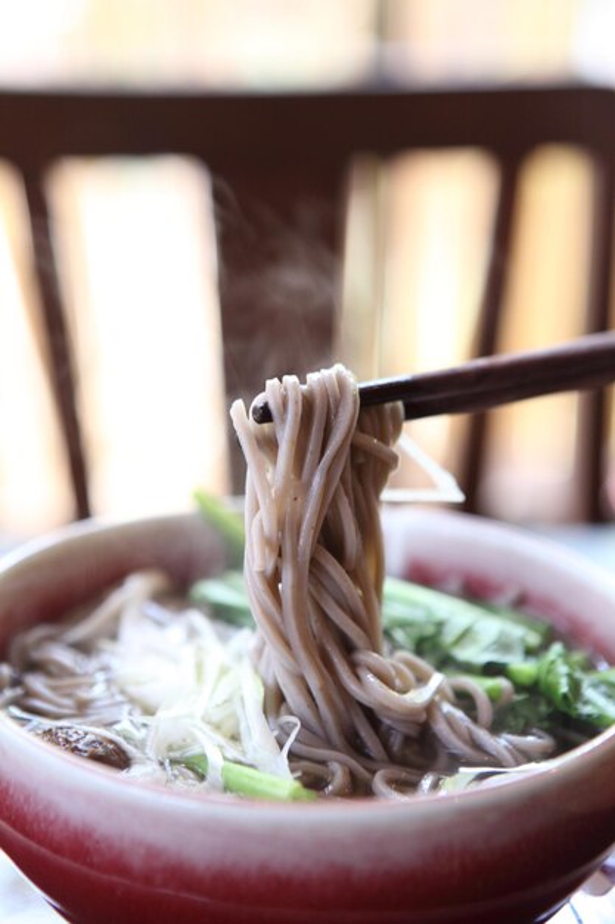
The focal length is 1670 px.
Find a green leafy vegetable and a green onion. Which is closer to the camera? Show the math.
Green leafy vegetable: at (456, 629), depth: about 59.0 cm
Green onion: at (252, 781), depth: about 48.6 cm
Compare the depths: 48.6 < 59.0
Answer: green onion
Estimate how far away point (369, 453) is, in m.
0.528
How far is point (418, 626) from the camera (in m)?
0.592
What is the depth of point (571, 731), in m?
0.546
